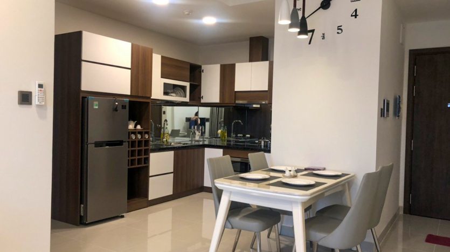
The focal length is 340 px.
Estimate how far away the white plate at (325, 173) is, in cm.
313.1
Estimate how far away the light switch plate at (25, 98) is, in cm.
239.1
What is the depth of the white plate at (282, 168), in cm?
331.8
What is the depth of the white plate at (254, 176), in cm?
279.7
